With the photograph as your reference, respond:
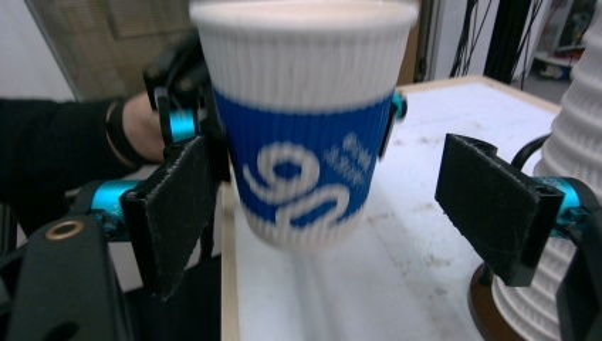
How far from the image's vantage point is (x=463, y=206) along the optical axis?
9.5 cm

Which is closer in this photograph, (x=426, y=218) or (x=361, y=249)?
(x=361, y=249)

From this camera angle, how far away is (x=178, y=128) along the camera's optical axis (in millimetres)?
127

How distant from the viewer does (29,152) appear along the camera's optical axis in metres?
0.293

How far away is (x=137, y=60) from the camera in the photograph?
6.605 ft

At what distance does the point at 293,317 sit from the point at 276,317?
0.014 m

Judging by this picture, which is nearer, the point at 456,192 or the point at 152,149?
the point at 456,192

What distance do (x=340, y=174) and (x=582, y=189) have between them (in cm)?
6.7

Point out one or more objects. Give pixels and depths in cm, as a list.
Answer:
- cup [301,134]: 10.1 cm

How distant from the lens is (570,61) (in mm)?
2255

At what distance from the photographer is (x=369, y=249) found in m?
0.292

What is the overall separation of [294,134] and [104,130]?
0.246 m

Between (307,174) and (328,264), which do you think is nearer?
(307,174)

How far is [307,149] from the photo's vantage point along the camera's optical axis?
0.104 m

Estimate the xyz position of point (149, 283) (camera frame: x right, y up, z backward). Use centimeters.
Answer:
(-3.6, -2.7, -7.4)

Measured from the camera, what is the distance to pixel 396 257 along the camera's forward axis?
28.1 cm

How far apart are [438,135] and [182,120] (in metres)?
0.419

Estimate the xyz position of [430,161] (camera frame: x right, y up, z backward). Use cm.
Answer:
(17.2, 1.1, -40.6)
